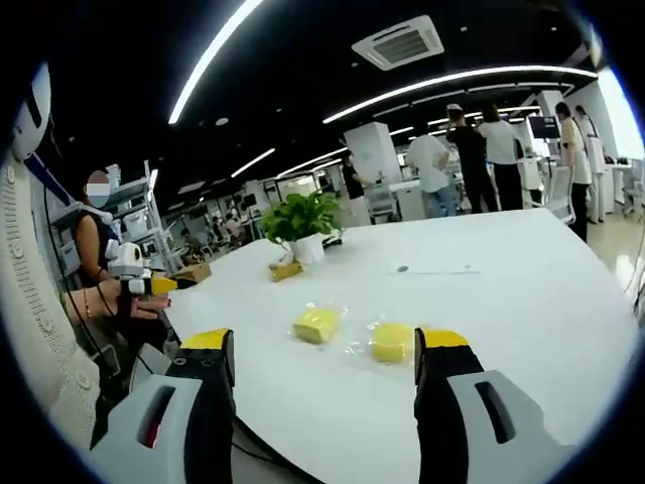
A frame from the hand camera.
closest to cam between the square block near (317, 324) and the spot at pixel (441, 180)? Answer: square block near (317, 324)
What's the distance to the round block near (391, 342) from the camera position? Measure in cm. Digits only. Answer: 32.3
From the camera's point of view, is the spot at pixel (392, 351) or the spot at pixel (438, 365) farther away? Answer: spot at pixel (392, 351)
